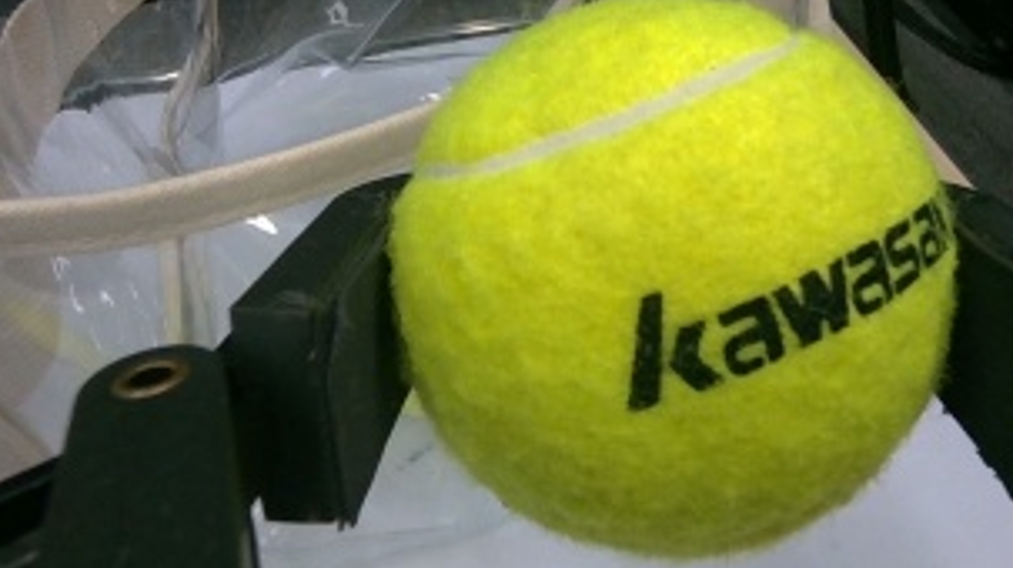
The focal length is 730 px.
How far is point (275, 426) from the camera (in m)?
0.07
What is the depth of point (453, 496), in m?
0.29
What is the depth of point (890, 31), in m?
1.44
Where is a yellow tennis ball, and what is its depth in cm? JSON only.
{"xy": [677, 282], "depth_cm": 6.7}
